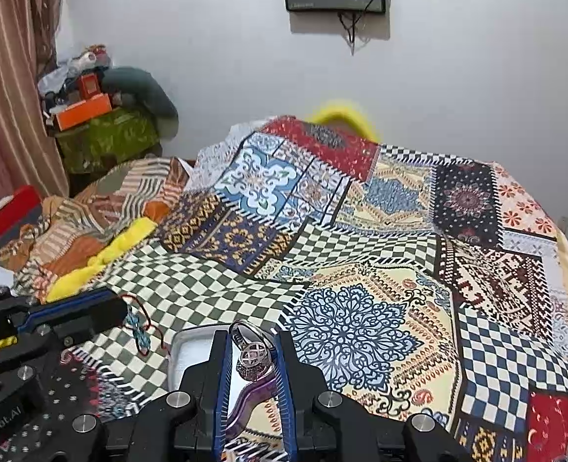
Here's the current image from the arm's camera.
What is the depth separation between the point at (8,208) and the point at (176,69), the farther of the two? 586 millimetres
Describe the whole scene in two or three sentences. A black robotic gripper reaches in from the bottom of the view, over a large spread of patchwork-patterned fabric with checks, floral medallions and tile-like designs. A pale tray sits beneath the gripper's fingers. Behind the fabric is a plain light wall, with a curtain and a pile of assorted items on the left.
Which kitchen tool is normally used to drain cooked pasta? A colander
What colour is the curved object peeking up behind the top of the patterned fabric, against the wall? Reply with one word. Yellow
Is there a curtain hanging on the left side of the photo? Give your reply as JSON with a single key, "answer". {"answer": "yes"}
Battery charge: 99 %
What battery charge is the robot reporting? The robot reports a battery charge of 99 %.
